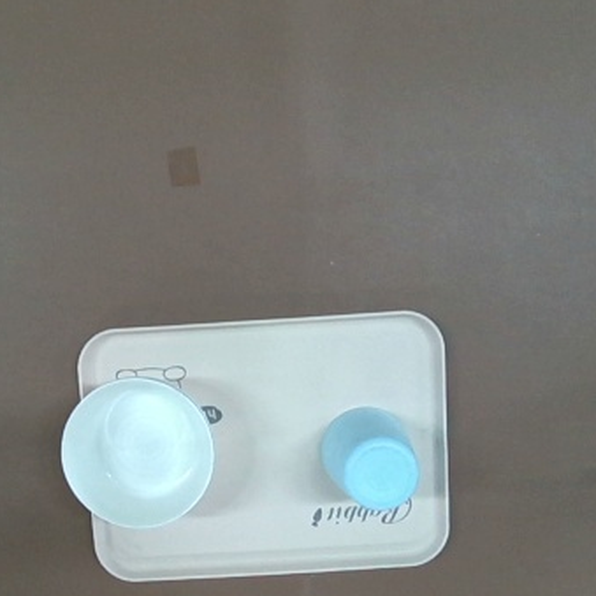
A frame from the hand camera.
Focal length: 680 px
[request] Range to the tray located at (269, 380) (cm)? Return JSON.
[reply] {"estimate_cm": 57.9}
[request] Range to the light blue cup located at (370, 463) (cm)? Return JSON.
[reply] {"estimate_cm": 49.9}
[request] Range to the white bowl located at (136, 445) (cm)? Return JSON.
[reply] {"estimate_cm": 57.2}
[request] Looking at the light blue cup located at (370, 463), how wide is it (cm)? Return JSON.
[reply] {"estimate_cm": 6.5}
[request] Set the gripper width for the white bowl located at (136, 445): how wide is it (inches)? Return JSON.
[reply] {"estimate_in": 4.7}
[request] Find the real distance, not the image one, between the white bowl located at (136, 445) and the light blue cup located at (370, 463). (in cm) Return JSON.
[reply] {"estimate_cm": 19.6}
